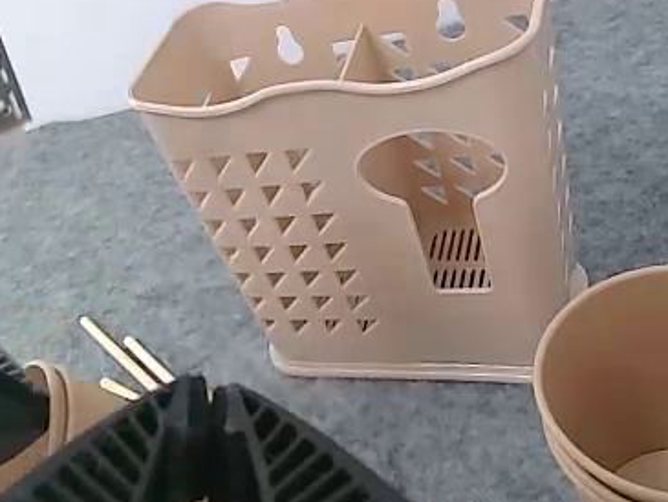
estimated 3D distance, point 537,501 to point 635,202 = 16.5 centimetres
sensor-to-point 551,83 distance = 28.3 centimetres
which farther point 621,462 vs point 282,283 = point 282,283
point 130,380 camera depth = 42.0 centimetres
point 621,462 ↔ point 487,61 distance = 14.9 centimetres
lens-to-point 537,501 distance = 31.2 centimetres
